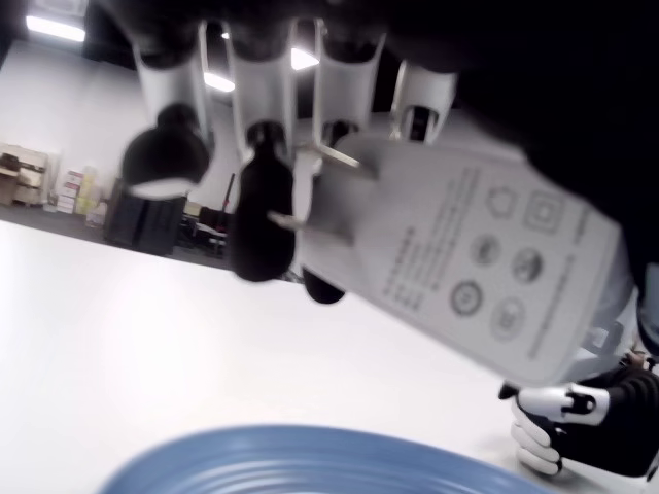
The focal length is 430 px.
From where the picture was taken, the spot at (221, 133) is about 4.4 meters away.
